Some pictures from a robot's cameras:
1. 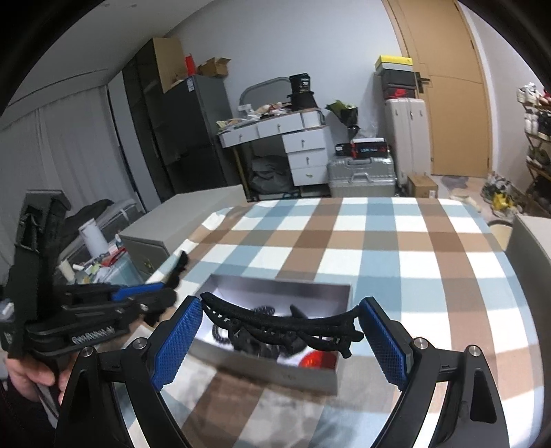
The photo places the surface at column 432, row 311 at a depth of 0.20 m.
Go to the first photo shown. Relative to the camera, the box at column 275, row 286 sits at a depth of 0.24 m.
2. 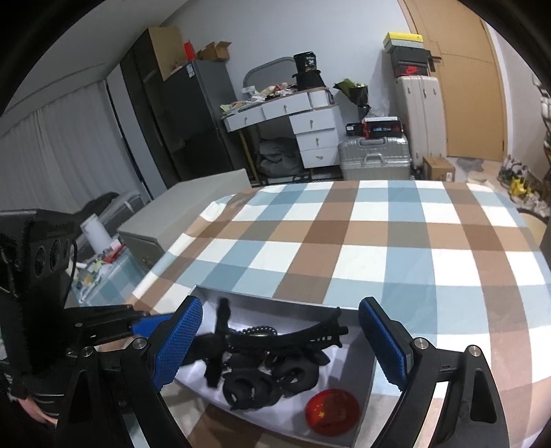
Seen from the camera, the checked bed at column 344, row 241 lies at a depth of 0.30 m.
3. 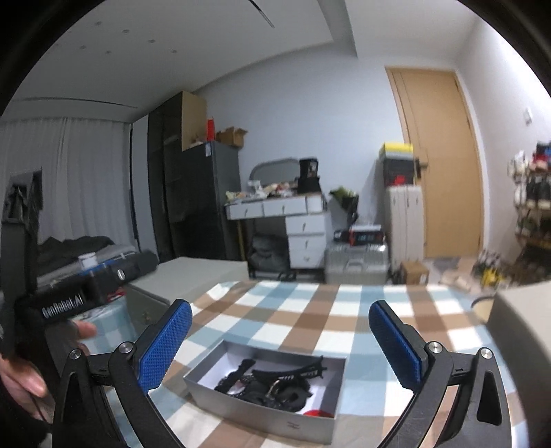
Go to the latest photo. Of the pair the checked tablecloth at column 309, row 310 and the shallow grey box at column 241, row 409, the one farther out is the checked tablecloth.
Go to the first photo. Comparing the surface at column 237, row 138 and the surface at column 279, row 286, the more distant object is the surface at column 237, row 138.
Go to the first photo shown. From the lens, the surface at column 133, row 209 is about 1.48 m away.
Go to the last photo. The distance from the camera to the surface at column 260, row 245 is 2.14 m.
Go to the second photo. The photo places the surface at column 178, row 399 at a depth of 0.16 m.
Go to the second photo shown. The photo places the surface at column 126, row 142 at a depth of 2.26 m.
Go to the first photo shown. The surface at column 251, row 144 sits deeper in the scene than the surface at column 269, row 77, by 0.45 m.
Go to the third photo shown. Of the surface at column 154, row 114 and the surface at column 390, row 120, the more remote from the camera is the surface at column 154, row 114.
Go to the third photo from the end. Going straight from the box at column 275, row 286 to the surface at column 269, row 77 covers 2.22 m.
